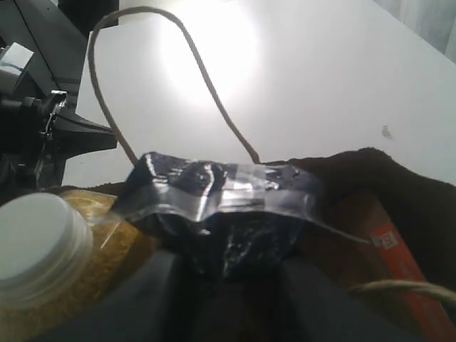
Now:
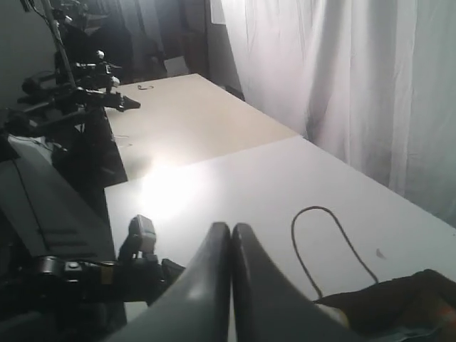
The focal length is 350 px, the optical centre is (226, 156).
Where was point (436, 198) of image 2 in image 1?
out of view
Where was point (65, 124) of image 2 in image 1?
out of view
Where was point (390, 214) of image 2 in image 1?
[425, 73]
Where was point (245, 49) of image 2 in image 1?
out of view
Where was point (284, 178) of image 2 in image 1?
[299, 24]
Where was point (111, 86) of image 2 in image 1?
out of view
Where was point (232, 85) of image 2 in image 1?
out of view
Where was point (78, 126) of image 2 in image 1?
out of view
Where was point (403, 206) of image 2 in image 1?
[449, 62]
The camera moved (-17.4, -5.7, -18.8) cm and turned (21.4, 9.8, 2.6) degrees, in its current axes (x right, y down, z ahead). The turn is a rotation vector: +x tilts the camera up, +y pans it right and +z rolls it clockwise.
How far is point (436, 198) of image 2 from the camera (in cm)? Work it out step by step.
Same point in image 1: out of view, so can't triangulate
Depth by eye ~ 98.7 cm
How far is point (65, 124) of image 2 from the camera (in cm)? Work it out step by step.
Same point in image 1: out of view, so can't triangulate
Depth by eye ~ 172.4 cm
